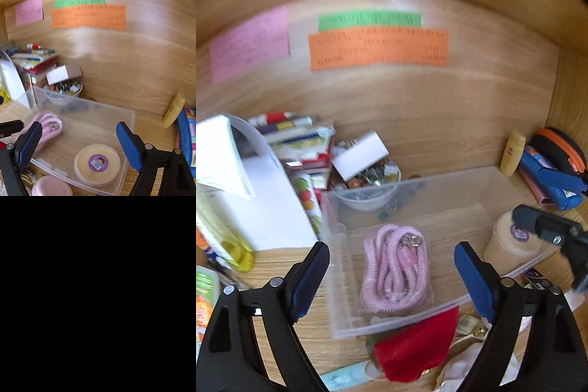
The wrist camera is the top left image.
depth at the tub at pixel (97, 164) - 14.3 cm
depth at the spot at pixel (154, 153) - 7.1 cm
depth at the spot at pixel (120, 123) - 11.1 cm
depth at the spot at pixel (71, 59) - 31.2 cm
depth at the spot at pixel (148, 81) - 27.7 cm
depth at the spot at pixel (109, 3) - 19.1 cm
